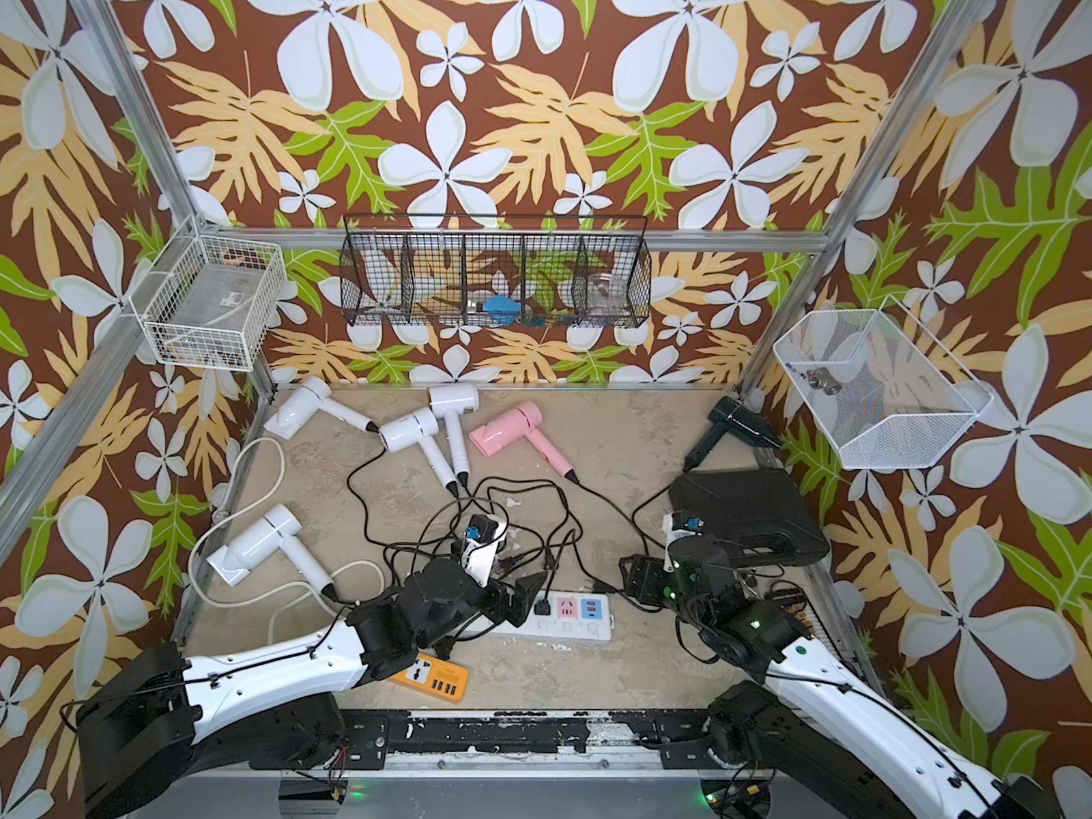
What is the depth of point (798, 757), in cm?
58.3
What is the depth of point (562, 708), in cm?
79.8
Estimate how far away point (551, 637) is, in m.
0.84
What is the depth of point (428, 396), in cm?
112.4
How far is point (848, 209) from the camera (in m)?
0.89
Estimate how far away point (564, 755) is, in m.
0.75
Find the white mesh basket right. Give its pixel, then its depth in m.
(882, 391), 0.832 m
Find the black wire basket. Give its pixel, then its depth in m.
(511, 271), 0.988 m
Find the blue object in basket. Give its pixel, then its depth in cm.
(505, 310), 95.7 cm
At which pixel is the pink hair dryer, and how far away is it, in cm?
(520, 422), 109.4 cm
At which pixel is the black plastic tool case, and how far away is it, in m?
(751, 517), 0.942 m
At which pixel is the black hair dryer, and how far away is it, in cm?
(729, 413), 111.0 cm
